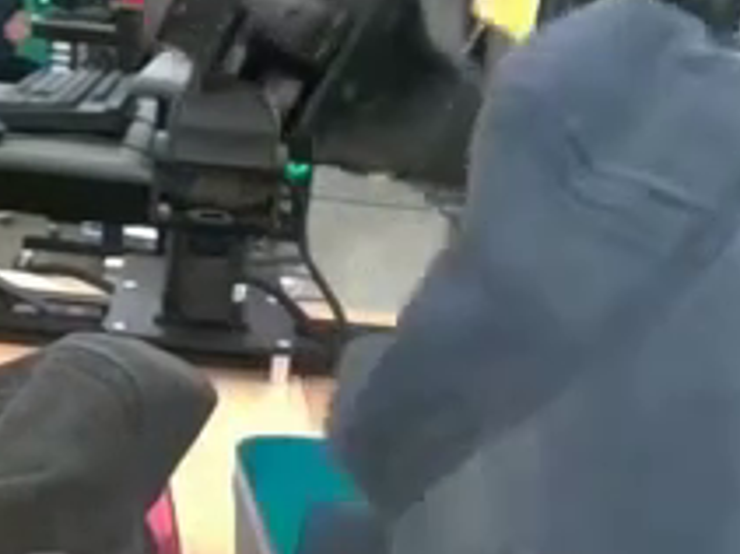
(1) Would the spot at (61, 250) be farther from the viewpoint than the spot at (464, 134)? Return JSON.
Solution: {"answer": true}
(2) Distance from the spot at (215, 275) to the spot at (296, 47)? Measure in cm. Return JSON.
Solution: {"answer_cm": 39.8}
(3) So how far is the spot at (184, 120) from the spot at (464, 134)? Measure in cm. Return JSON.
Solution: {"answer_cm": 37.6}
(4) How much extra depth does the spot at (215, 275) have over the spot at (296, 47)? Measure in cm. Return JSON.
Solution: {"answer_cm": 38.2}
